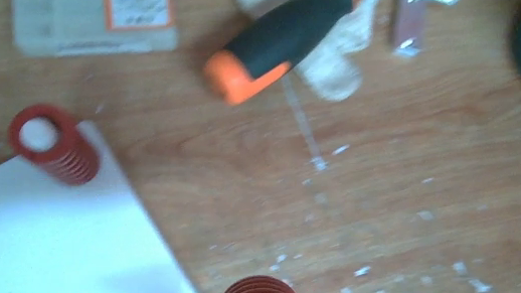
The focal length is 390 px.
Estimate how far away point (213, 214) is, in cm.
25.6
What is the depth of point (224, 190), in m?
0.260
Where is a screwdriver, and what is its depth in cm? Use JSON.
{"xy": [262, 53], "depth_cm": 23.5}
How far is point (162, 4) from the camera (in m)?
0.253
